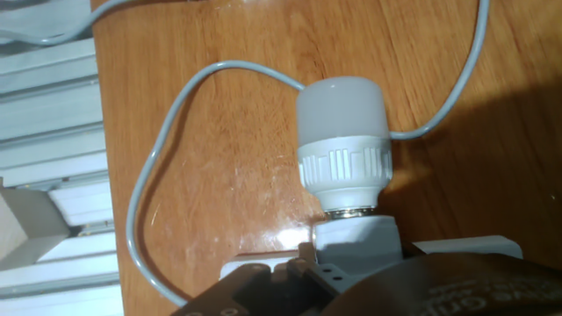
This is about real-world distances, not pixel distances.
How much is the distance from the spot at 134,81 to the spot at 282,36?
My estimate is 13.7 centimetres.
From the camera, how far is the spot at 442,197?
It's about 31.0 centimetres away.
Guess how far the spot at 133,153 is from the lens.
It's about 34.9 centimetres away.
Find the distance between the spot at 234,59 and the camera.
34.5 centimetres.
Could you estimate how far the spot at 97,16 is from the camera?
The camera is 36.1 centimetres from the spot at 97,16.
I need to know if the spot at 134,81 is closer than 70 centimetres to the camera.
yep
